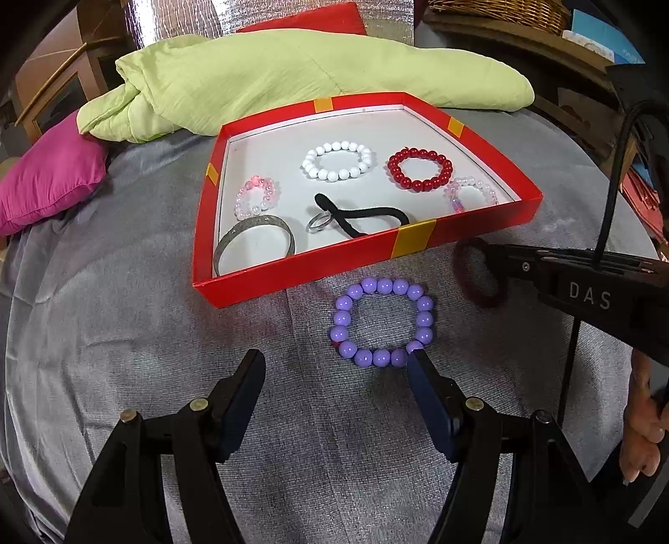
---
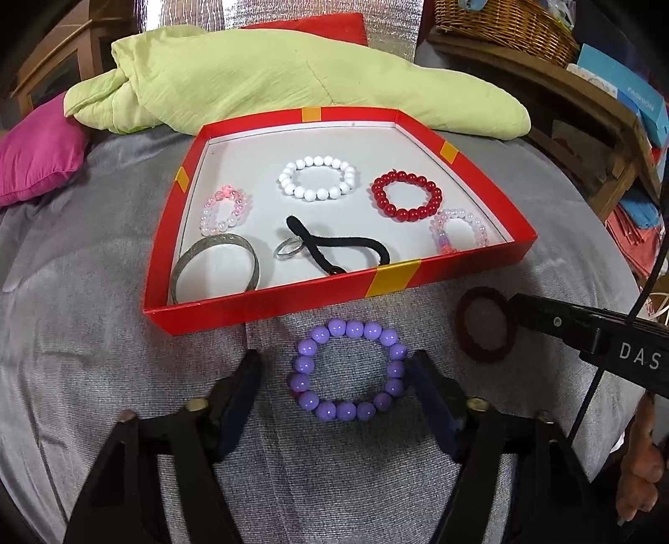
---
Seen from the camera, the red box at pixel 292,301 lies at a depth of 0.13m.
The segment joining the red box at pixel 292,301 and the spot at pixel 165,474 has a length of 0.12m.
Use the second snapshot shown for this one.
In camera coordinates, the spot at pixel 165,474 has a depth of 0.08m.
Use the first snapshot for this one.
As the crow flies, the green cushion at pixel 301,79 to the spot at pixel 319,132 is 0.12m.
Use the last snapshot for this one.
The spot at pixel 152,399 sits 0.11m from the camera.
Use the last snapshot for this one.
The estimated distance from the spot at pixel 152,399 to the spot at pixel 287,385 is 0.08m.
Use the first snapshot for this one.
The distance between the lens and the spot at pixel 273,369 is 0.14m.
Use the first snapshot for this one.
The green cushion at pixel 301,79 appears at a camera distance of 0.28m.
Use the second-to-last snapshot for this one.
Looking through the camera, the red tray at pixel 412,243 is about 0.15m away.
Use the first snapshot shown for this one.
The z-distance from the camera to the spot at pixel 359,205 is 0.19m.
